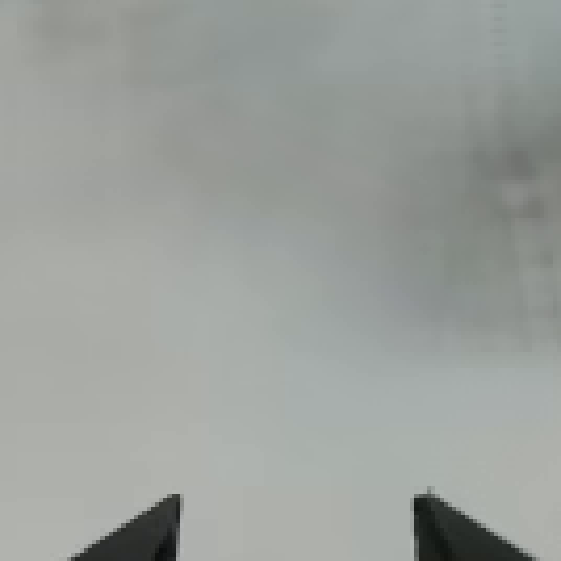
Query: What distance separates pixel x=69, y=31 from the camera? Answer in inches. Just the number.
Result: 9
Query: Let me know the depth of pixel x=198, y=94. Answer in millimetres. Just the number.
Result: 217
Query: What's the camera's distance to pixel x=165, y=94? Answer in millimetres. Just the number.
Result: 222
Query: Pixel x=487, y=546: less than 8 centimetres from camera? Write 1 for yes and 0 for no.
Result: 0
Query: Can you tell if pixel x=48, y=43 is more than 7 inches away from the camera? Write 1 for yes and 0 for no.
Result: 1
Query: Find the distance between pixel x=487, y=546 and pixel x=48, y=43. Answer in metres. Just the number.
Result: 0.15
